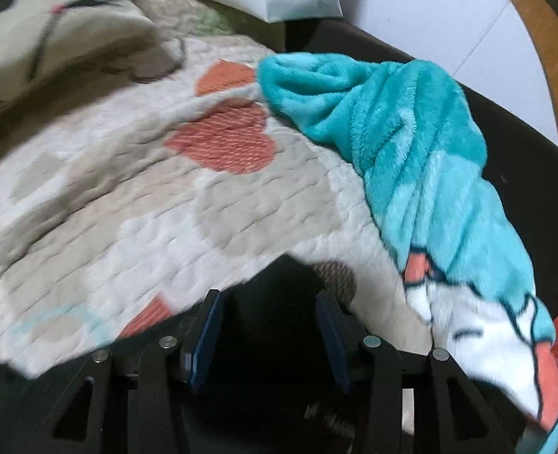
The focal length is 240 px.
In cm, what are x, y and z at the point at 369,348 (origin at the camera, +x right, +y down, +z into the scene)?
(3.1, 4.1, 7.0)

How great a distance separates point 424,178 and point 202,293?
0.199 metres

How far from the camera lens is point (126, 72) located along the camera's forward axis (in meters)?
0.193

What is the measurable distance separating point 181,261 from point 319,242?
10.9cm

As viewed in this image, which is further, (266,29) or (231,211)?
(266,29)

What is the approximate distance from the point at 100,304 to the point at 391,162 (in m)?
0.260

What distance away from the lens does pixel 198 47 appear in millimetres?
244

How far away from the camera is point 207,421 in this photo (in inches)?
4.23

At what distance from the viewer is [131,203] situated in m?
0.157

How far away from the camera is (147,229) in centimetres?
15.6

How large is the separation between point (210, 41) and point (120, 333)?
0.364 meters

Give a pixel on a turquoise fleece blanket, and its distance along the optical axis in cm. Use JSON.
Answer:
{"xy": [407, 133], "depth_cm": 17.5}

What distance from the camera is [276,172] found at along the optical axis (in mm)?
204

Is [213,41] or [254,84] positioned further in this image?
[213,41]

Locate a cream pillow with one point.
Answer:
[57,35]

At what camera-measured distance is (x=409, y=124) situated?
6.79 inches

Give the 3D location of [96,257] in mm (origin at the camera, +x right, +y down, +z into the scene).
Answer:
(-132, 22, 135)

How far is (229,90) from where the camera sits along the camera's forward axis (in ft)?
0.664

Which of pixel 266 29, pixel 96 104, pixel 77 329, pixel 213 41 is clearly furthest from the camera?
pixel 266 29
